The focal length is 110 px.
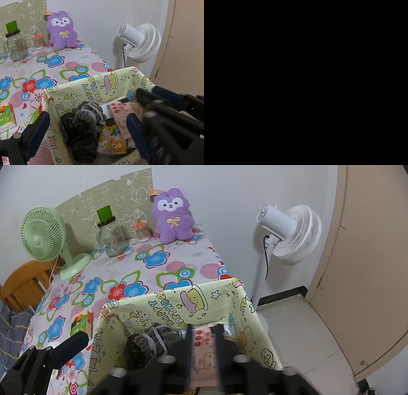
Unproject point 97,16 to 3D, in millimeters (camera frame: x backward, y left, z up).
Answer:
(-623, 20, 413)

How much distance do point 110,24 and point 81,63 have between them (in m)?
0.460

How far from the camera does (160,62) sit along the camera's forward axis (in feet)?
3.728

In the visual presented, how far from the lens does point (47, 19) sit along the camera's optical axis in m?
0.489

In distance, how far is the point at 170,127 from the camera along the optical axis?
62mm

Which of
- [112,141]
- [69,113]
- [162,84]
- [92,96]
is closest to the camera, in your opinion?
[112,141]

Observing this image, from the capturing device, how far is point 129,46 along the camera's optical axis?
0.698 meters

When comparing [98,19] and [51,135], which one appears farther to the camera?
[98,19]

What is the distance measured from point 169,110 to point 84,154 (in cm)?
13.4

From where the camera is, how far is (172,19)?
2.627 feet

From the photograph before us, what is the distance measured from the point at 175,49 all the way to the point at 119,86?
3.327 ft

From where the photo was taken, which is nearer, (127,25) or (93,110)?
(93,110)

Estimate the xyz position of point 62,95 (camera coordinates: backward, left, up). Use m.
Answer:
(-0.188, 0.068, -0.023)

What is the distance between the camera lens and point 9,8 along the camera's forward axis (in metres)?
0.331

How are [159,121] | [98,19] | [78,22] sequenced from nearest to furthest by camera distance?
[159,121], [78,22], [98,19]

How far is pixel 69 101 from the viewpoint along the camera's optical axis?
203 mm

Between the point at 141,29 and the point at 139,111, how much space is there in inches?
25.90

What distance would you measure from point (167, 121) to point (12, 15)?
68.1 centimetres

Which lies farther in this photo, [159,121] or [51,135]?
[51,135]

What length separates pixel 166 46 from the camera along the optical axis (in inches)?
39.22

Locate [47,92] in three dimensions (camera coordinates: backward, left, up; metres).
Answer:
(-0.168, 0.087, -0.016)

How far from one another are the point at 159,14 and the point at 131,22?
1.239ft

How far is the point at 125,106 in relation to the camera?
0.224 meters
